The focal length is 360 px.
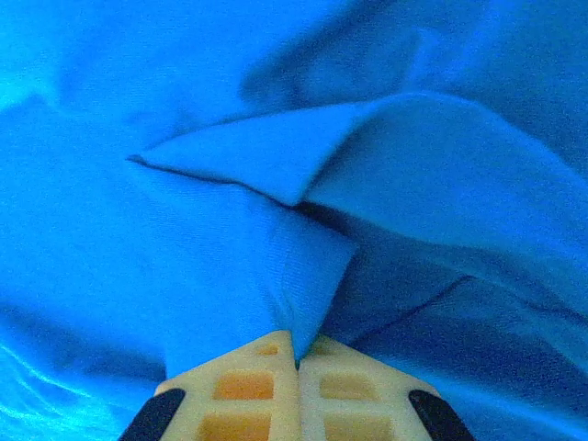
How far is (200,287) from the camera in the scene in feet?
0.37

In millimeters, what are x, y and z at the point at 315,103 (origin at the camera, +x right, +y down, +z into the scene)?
(6, -29, 91)

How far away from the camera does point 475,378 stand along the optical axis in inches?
3.85

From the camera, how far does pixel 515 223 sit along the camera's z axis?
79mm

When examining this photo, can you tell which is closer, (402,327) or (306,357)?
(306,357)

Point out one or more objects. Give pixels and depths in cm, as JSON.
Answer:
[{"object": "blue cloth", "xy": [184, 230], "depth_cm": 11.1}]

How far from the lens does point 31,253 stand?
0.16 meters

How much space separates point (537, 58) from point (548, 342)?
68 millimetres

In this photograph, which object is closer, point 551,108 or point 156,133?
point 551,108

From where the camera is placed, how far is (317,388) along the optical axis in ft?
0.22

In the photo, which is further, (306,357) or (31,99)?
(31,99)

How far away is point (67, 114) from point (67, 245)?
0.197 feet

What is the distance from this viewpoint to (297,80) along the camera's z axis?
0.09m

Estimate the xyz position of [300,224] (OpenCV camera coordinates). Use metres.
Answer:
(0.002, 0.001, 0.094)

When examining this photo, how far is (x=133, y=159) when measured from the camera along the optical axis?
117 mm

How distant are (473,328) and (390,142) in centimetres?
5.6

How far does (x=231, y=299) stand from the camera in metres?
0.11
